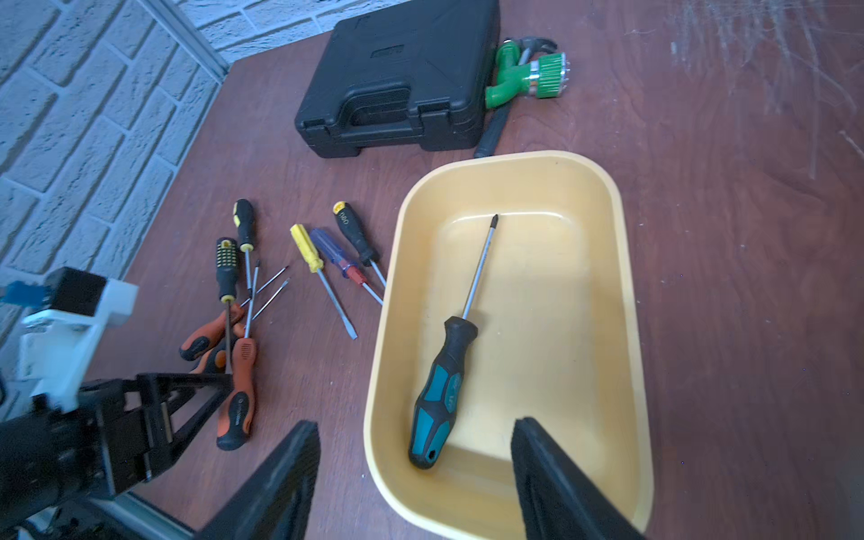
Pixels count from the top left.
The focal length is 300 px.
<question>If the image is given a quarter turn counterclockwise, would the hammer at (532, 43) end up above or below the black screwdriver at (349, 222)?
Options: above | below</question>
<answer>above</answer>
<question>Scanning the photo from top to bottom, do you reach the black screwdriver at (349, 222) before the orange-handled screwdriver at (202, 340)?
Options: yes | no</question>
<answer>yes</answer>
<question>Held up as a printed transparency and seen from its printed side, which side of the black-and-teal screwdriver at (439, 396) would the orange-handled screwdriver at (202, 340) be on, left or right?
Options: left | right</question>
<answer>left</answer>
<question>If the orange-handled screwdriver at (202, 340) were pushed sideways until it fit snugly against the black-and-teal screwdriver at (439, 396), which way would it travel in the photo, left or right?
Options: left | right</question>
<answer>right</answer>
<question>If this photo were printed on thin paper and viewed through the back against a light, would the hammer at (532, 43) appear to the left or right of the black screwdriver at (349, 222)?
Options: right | left</question>
<answer>left</answer>
